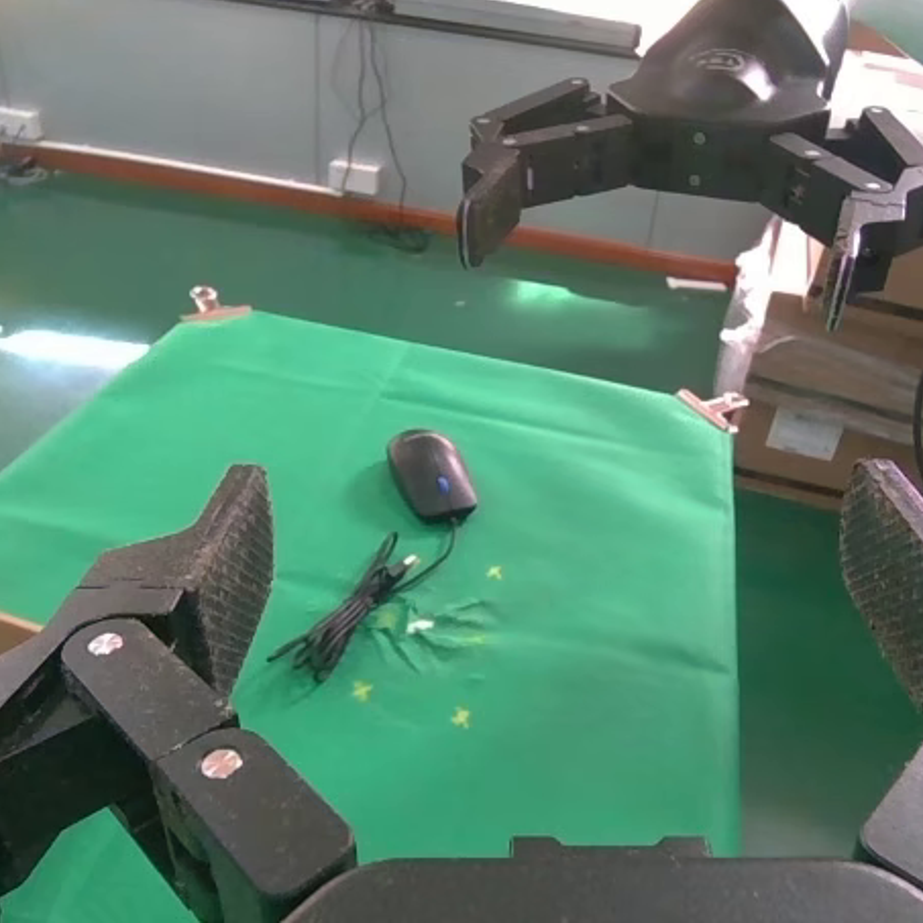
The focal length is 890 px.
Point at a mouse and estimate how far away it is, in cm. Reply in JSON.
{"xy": [430, 473], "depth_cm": 69.5}
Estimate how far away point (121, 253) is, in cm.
270.8
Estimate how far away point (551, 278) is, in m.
2.781
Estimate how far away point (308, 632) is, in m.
0.576
